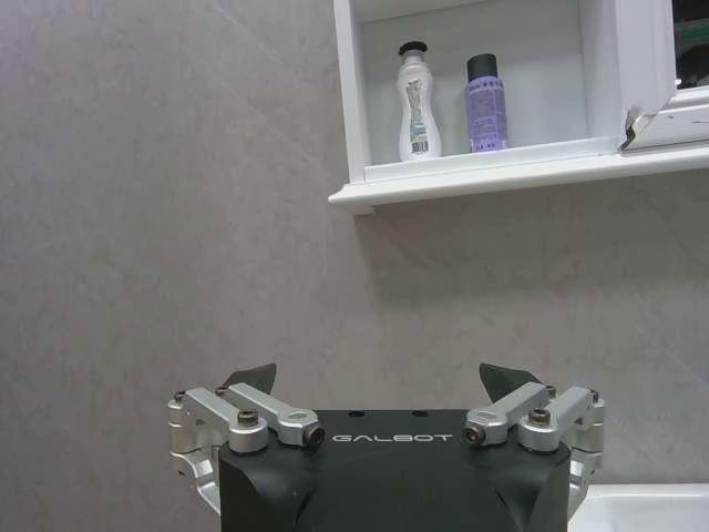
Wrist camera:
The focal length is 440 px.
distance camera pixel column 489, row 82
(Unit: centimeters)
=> 49.7 centimeters
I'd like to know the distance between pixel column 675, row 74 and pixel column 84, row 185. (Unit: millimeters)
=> 772 millimeters
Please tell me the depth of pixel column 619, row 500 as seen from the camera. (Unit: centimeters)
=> 51.8 centimeters
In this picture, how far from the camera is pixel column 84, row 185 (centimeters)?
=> 67.3 centimeters
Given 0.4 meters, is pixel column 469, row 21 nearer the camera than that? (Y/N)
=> N
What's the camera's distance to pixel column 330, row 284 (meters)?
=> 0.604 meters
